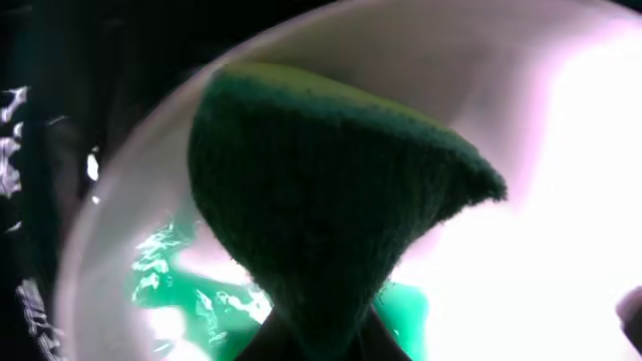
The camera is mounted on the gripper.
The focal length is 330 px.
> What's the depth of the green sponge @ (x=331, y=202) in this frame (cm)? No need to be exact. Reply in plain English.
From the viewpoint of this photo, the green sponge @ (x=331, y=202) is 7 cm away.
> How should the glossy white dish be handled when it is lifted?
It should be held firmly by its rim and kept level, as its glossy surface may be slippery.
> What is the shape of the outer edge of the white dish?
The visible outer edge of the white dish is curved, as on a round dish.
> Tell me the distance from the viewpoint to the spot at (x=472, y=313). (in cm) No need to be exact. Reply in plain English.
The z-distance from the camera to the spot at (x=472, y=313) is 12 cm.
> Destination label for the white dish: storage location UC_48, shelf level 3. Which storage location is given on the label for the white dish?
The storage location given for the white dish is UC_48.
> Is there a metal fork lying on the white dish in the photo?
No, there is no metal fork visible on the white dish.
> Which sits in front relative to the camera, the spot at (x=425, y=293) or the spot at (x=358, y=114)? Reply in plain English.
Of the spot at (x=425, y=293) and the spot at (x=358, y=114), the camera is closer to the spot at (x=358, y=114).
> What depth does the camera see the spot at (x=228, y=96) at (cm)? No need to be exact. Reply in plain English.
Along the camera's viewing axis, the spot at (x=228, y=96) is 8 cm out.
